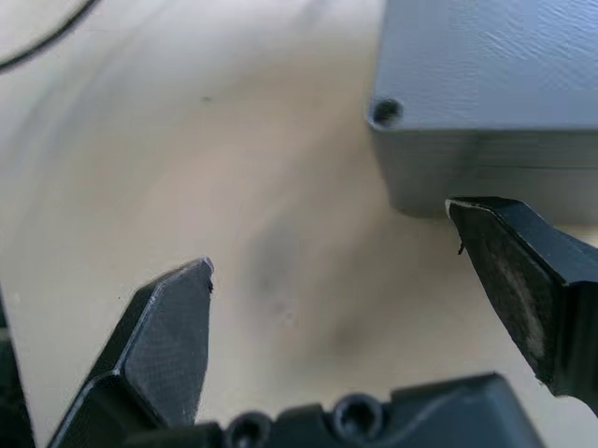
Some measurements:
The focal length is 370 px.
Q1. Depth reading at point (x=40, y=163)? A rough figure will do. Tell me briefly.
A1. About 21 centimeters from the camera.

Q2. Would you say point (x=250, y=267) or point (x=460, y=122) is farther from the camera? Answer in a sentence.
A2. I think point (x=250, y=267).

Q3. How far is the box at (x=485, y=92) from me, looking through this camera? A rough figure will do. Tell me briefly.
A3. Somewhere near 8 centimeters.

